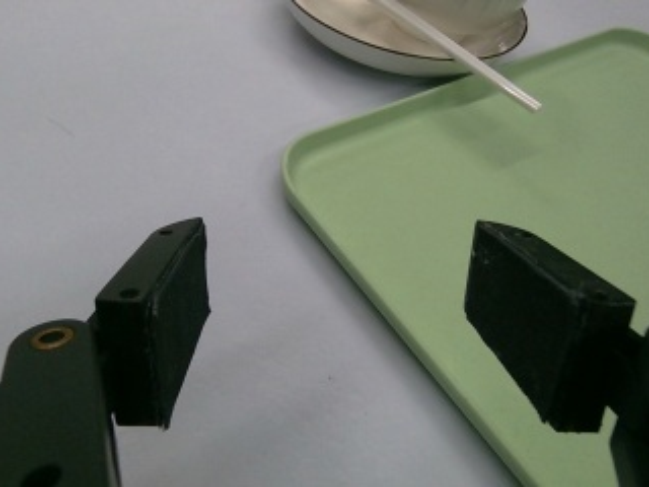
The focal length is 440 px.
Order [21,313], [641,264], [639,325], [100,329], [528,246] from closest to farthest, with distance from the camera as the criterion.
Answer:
[100,329] < [528,246] < [21,313] < [639,325] < [641,264]

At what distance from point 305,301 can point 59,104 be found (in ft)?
0.589

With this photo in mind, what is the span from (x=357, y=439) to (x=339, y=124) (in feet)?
0.523

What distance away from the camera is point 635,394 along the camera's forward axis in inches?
2.73

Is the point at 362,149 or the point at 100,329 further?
the point at 362,149

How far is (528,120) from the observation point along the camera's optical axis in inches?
11.78

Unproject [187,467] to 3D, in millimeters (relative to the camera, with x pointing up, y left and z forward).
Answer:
(-75, 46, 144)

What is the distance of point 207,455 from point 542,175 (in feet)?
0.769

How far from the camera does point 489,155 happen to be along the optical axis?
269 mm

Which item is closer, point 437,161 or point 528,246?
point 528,246

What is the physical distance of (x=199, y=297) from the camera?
97 millimetres

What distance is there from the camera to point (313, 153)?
23.8 cm

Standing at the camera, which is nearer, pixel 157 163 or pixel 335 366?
pixel 335 366

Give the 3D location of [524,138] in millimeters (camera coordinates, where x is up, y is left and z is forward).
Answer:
(66, -125, 286)

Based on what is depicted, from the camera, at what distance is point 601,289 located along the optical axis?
77 mm

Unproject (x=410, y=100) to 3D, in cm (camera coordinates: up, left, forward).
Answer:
(8.6, -5.1, 27.0)

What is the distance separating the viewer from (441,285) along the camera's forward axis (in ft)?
0.671

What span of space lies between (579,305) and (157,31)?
1.031 ft

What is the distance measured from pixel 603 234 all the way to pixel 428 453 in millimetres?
162

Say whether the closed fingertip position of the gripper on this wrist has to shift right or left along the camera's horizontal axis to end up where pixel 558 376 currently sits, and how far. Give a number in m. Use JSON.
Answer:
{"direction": "right", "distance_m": 0.038}

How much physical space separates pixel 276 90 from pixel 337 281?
0.143 meters

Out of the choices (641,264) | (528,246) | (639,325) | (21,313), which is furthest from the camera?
(641,264)

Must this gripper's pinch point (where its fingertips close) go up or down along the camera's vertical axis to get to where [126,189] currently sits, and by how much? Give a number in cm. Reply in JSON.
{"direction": "up", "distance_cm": 2.8}

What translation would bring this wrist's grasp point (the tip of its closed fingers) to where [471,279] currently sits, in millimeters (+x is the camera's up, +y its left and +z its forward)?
(-7, -35, 3)

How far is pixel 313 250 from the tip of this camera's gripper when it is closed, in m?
0.096

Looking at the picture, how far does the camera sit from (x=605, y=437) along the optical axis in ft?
0.572

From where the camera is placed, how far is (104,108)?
24.1 centimetres
